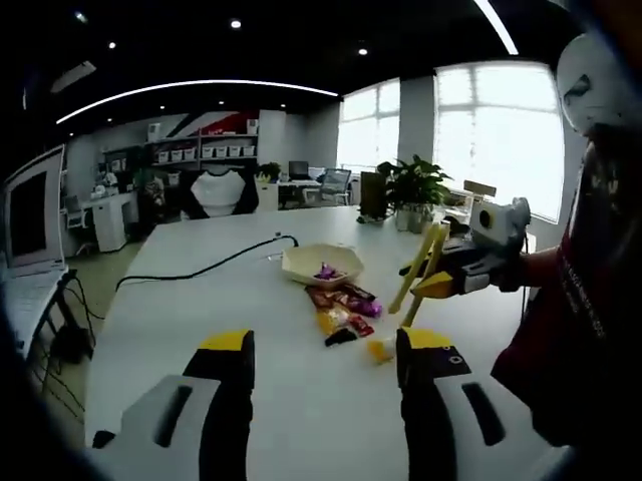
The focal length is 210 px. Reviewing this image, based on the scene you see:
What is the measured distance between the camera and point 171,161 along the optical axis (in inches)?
138.70

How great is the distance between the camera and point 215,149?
396.6cm

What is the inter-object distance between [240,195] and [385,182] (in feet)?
2.672

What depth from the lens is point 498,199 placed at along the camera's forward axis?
5.635 ft

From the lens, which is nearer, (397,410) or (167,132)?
(397,410)

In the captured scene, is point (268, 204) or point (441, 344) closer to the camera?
point (441, 344)

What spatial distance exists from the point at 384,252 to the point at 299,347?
1.546ft

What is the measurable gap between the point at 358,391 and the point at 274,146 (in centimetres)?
520.6

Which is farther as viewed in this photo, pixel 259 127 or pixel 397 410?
pixel 259 127

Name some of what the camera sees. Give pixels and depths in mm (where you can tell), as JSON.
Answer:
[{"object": "cream container", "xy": [321, 263]}, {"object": "potted plant", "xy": [411, 185], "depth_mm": 918}, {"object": "black cable", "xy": [201, 272]}]

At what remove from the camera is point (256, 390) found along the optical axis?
0.671 feet

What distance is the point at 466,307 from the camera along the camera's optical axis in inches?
15.11

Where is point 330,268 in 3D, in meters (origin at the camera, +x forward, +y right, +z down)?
(0.510, 0.008, 0.073)

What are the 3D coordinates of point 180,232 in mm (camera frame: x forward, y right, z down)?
(734, -621, -21)

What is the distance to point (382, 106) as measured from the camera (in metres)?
2.919

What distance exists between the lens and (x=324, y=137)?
447.3 centimetres

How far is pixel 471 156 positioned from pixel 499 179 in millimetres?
431

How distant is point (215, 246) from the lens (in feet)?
2.102
